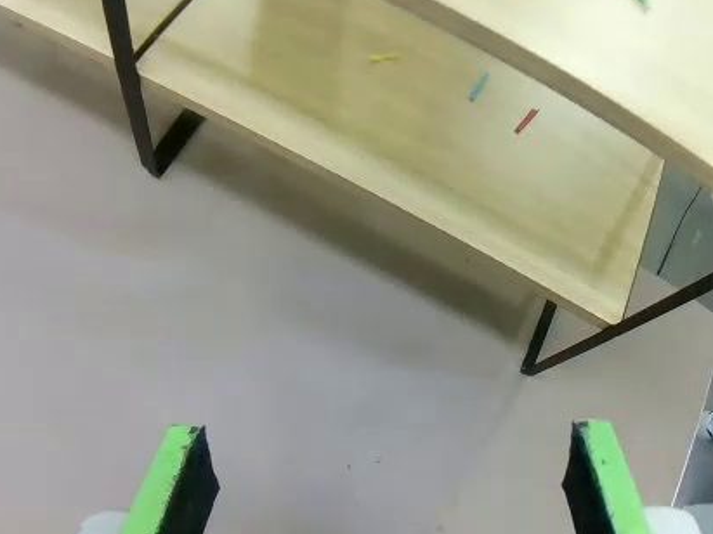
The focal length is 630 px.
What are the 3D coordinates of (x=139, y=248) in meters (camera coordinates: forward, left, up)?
(0.543, 0.196, 0.016)

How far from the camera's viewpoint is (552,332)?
578 mm

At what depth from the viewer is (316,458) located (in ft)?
1.67

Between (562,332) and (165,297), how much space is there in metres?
0.37

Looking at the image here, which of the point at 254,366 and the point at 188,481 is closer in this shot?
the point at 188,481

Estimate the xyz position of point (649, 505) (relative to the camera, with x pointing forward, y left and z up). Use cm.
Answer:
(53.7, -28.6, -23.5)

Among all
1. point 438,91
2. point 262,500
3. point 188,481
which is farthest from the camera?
point 262,500

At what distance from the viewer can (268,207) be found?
575mm

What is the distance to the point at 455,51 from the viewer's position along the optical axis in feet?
1.55

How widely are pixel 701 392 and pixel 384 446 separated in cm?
34.7

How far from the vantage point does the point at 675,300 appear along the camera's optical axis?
13.58 inches

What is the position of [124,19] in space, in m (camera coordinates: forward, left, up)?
(0.362, 0.150, 0.158)

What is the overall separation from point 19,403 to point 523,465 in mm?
450

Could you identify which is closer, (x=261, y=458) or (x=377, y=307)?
(x=261, y=458)

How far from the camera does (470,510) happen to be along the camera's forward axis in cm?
51.4

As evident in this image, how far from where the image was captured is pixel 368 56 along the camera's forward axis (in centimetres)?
45.6

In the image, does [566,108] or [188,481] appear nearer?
[188,481]

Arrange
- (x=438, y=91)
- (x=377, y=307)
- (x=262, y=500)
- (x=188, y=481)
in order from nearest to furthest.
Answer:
(x=188, y=481) < (x=438, y=91) < (x=262, y=500) < (x=377, y=307)

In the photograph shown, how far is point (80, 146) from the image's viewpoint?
564 mm

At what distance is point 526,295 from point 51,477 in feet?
1.52

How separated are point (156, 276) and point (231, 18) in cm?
23.2

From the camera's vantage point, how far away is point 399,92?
449 millimetres

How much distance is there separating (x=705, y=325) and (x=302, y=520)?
0.47 metres
